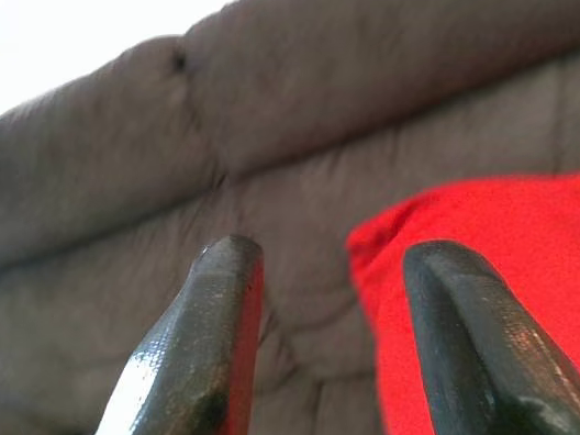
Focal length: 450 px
As far as I can tell, the spot at (122, 120) is 59.0 centimetres from the camera.
The camera depth at the spot at (438, 207) is 47.2 centimetres.
Seen from the camera, the spot at (514, 305) lies at a depth of 6.8 centimetres.
The distance from the camera to the spot at (34, 126) comes out to 62.8 centimetres.
The spot at (312, 186) sits 57.2 centimetres from the camera.
